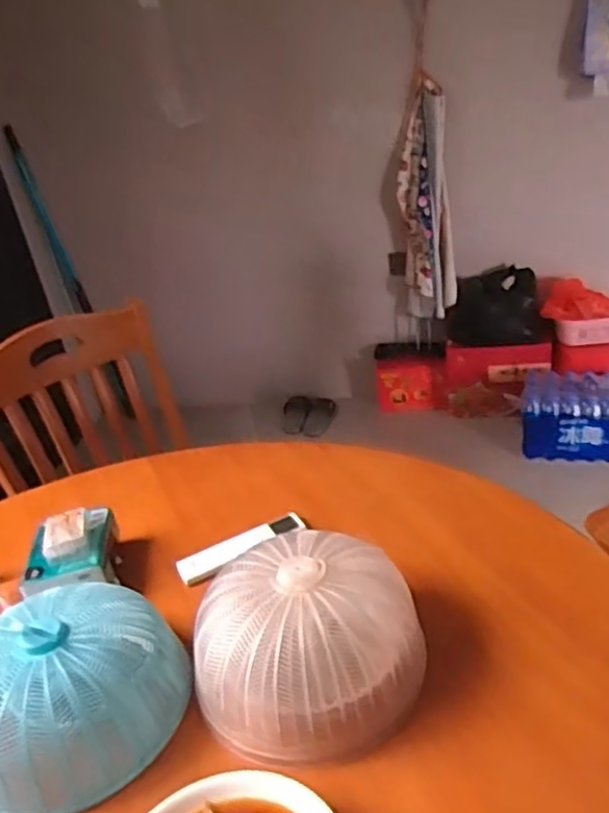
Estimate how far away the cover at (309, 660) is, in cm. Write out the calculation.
Opposite edges: (191, 643), (426, 643)
Physical size ≈ 24.4 cm
Apparent size = 426 - 191 = 235 px
Focal length ≈ 670 px
Distance from the camera = focal length · physical size / apparent size = 670 · 24.4 / 235 = 69.6 cm
